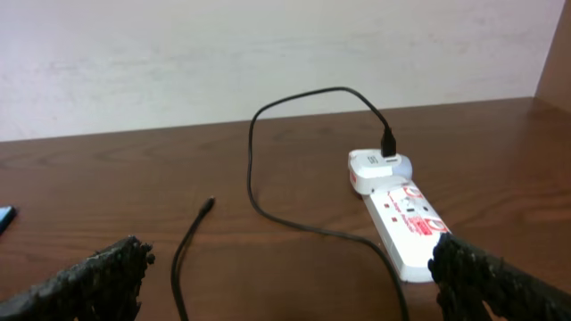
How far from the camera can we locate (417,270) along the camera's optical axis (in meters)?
0.258

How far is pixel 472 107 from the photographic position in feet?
1.906

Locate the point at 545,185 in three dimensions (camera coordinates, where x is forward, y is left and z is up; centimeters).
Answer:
(36.5, -33.5, -3.4)

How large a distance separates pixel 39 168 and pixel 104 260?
58.4 centimetres

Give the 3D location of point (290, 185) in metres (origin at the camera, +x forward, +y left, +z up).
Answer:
(0.410, -0.011, -0.037)

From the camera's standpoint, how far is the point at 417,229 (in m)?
0.285

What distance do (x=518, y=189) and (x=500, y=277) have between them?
387 mm

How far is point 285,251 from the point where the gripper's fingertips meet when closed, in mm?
225

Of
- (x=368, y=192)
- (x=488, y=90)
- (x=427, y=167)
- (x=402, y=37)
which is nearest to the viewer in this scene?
(x=368, y=192)

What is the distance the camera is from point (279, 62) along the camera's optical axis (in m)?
0.559

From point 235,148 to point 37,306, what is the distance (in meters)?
0.462

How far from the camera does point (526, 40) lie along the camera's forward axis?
1.814ft

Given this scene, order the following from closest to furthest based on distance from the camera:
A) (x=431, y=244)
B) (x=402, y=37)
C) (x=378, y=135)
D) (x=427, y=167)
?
(x=431, y=244), (x=427, y=167), (x=378, y=135), (x=402, y=37)

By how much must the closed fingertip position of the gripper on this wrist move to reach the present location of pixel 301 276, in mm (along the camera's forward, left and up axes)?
(188, -18, -80)

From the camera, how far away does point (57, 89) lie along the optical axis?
1.865ft

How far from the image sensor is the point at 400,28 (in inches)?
21.11

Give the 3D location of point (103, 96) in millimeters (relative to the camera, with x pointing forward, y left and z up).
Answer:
(579, 361, 126)

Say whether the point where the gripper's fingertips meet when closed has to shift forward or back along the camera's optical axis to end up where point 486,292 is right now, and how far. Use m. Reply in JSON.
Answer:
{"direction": "back", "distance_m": 0.027}

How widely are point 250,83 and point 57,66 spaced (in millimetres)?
367

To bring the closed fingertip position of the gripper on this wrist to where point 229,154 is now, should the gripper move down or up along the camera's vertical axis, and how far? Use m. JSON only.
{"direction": "up", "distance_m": 0.043}

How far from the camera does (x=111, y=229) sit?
365 millimetres

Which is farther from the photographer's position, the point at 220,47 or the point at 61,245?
the point at 220,47

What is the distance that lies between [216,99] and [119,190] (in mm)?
256

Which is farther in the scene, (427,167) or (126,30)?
(126,30)

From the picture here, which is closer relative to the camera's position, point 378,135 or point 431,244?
point 431,244

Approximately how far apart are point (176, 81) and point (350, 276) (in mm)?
481

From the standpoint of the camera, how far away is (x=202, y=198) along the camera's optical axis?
0.404m
